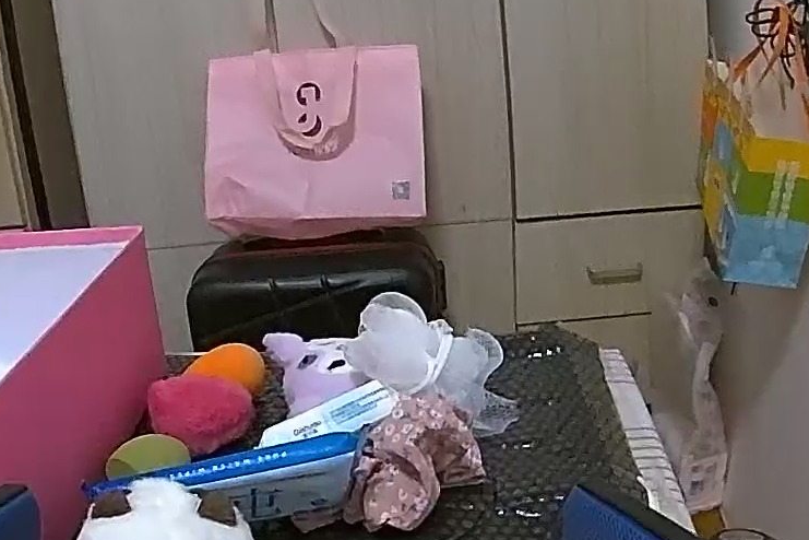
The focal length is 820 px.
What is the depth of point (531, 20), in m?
1.158
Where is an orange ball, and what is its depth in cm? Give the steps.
Location: (227, 364)
Edge pixels: (198, 355), (267, 376)
Span in the image = sqrt((267 - 198)**2 + (376 - 355)**2) = 72 px
Real span ~ 4.6 cm
Depth = focal length * real span / span in the image = 820 * 4.6 / 72 = 52.4 cm
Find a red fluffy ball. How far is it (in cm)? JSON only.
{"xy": [200, 410], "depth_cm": 46.9}
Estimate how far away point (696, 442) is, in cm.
122.8
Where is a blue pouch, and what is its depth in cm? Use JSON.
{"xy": [269, 490], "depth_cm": 36.9}
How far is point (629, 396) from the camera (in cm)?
50.4
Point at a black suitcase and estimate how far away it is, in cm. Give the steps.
Location: (312, 288)
Edge pixels: (186, 298), (444, 282)
Span in the image = sqrt((444 - 186)**2 + (298 - 282)**2) = 258 px
Real span ~ 36.3 cm
Depth = focal length * real span / span in the image = 820 * 36.3 / 258 = 115.4 cm
